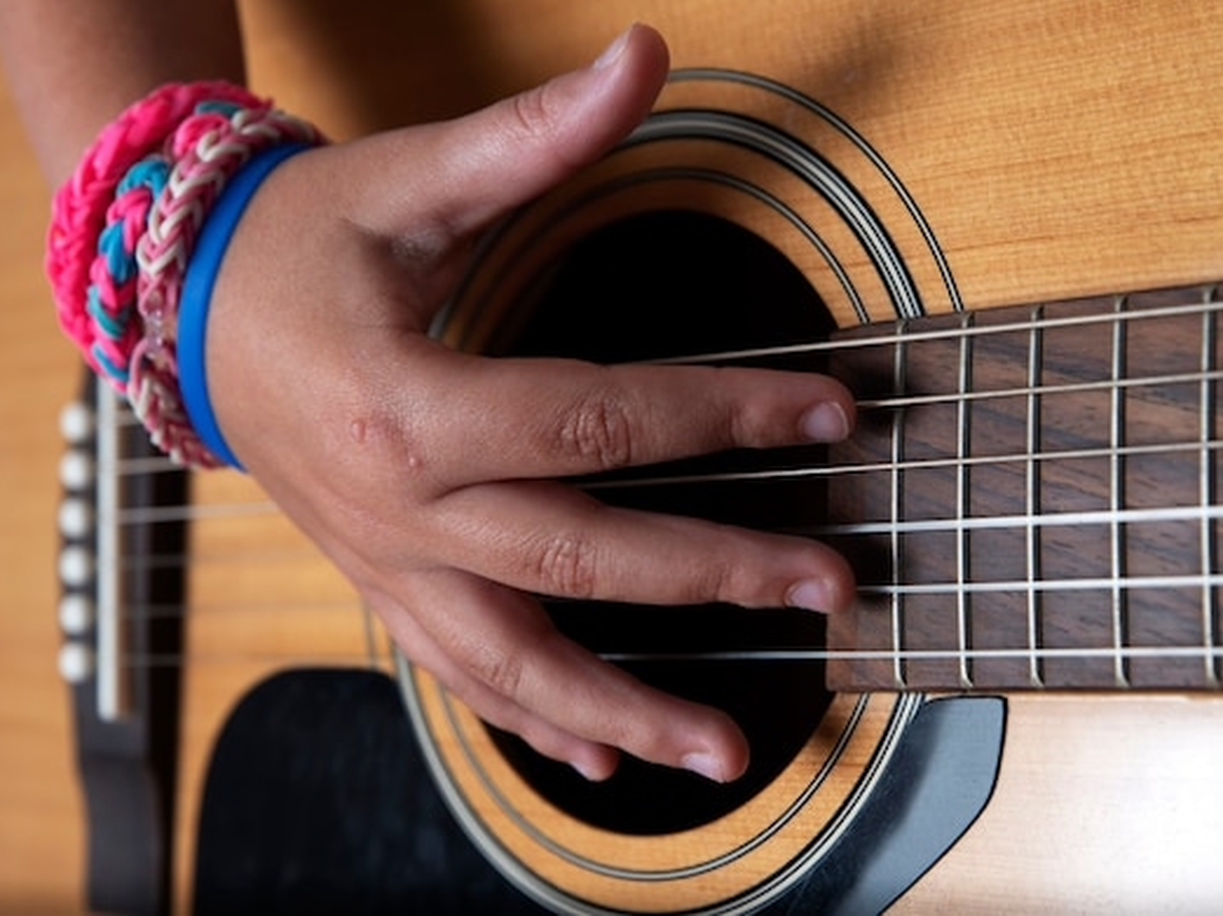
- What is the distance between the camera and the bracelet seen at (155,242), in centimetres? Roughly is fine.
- around 34 centimetres
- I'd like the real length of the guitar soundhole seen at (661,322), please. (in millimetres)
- around 100 millimetres
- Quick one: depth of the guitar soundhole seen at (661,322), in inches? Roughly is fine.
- around 14 inches
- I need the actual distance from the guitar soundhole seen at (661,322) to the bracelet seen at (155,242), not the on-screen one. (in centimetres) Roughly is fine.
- around 8 centimetres
